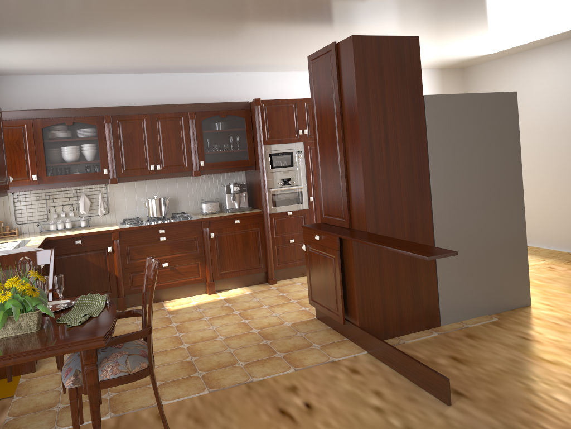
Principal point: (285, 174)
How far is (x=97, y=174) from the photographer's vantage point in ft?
16.2

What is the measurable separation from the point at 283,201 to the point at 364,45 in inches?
96.2

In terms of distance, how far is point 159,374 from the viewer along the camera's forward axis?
130 inches

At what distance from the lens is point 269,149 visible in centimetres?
548

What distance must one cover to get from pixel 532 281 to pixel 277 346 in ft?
8.84

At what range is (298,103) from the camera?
220 inches

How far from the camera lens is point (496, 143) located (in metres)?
3.93

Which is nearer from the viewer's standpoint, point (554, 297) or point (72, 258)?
point (554, 297)

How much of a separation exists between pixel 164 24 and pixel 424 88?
14.0 ft

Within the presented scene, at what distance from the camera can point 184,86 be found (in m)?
5.71

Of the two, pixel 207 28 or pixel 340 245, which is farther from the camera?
pixel 207 28

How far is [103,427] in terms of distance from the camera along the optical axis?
8.82ft

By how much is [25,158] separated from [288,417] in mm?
3560

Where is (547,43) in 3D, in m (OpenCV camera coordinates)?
(3.07, -1.54, 5.78)

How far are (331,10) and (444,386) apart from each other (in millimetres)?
2642

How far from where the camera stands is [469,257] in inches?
151

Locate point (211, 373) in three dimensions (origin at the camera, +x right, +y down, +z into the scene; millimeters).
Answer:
(-490, 1304, 3245)

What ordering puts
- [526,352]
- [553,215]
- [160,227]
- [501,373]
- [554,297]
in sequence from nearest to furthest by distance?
1. [501,373]
2. [526,352]
3. [554,297]
4. [160,227]
5. [553,215]

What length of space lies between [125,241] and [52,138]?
122 cm

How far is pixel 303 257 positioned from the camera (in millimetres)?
5618

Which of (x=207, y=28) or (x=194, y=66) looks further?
(x=194, y=66)

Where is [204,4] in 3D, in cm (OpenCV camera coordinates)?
(-55, -115, 332)

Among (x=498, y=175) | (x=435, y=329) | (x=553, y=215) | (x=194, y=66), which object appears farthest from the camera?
(x=553, y=215)
